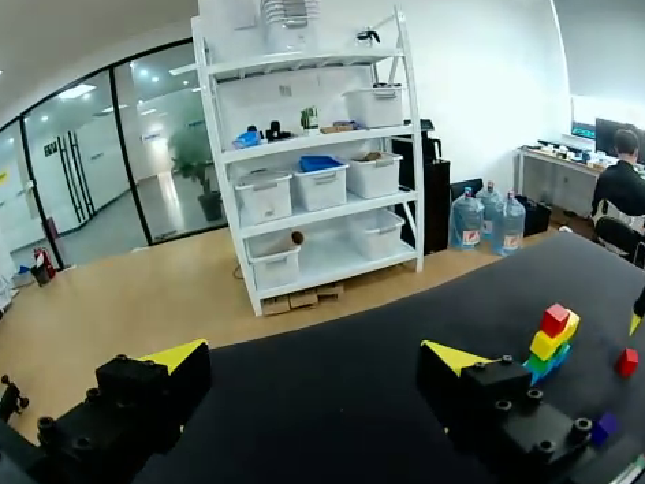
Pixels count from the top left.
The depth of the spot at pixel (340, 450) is 0.282 m.
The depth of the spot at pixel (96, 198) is 2.541 m.
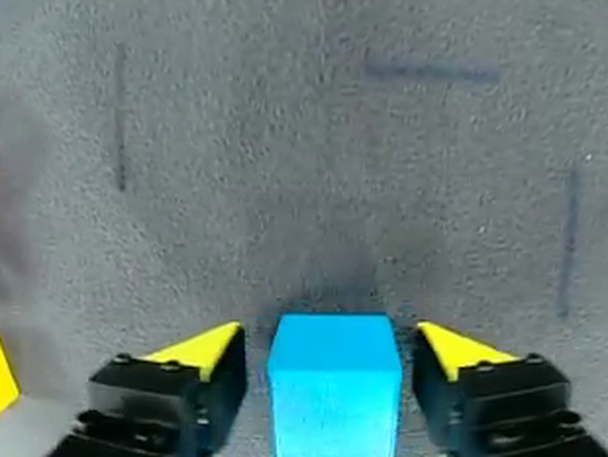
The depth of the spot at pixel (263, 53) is 0.100 m.
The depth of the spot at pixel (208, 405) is 0.082 m.
